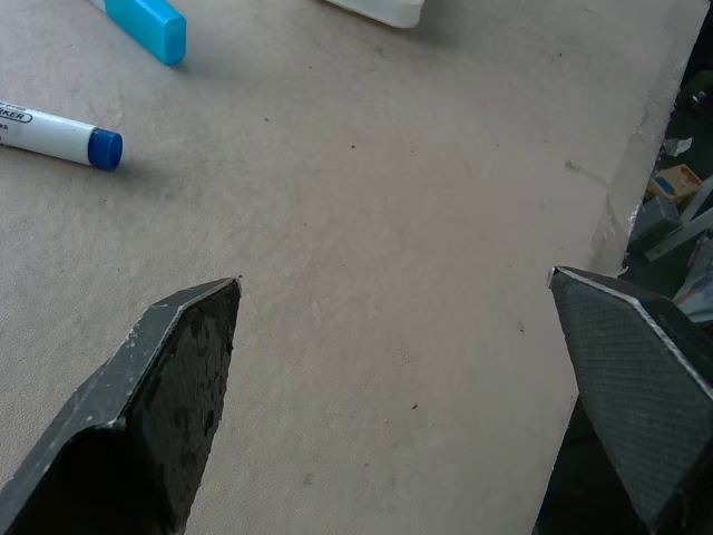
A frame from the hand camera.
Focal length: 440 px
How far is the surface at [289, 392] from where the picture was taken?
Approximately 13.2 cm.
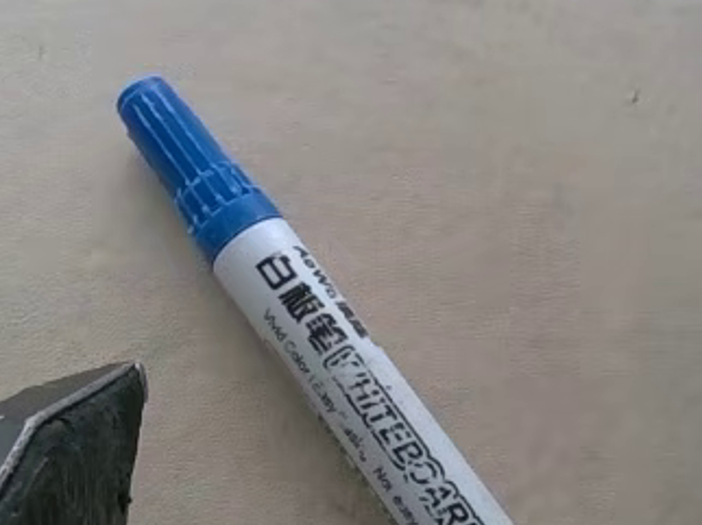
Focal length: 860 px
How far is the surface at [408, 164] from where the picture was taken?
Approximately 15.6 cm.
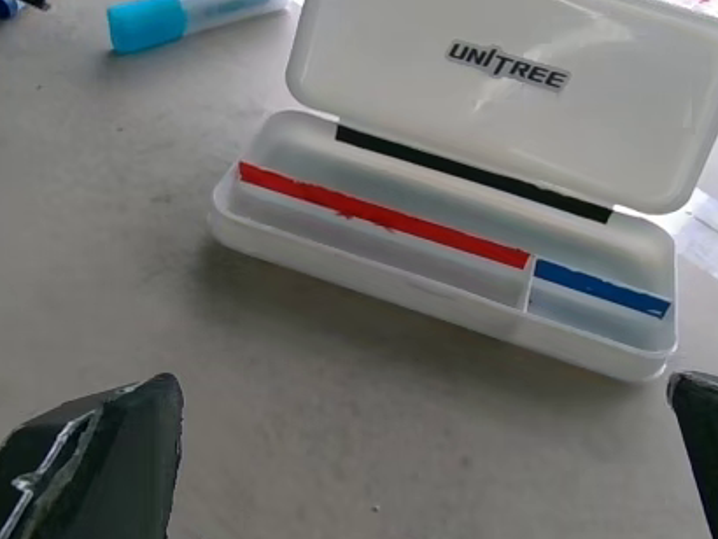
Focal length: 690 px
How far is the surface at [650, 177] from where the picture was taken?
Approximately 29.1 cm.
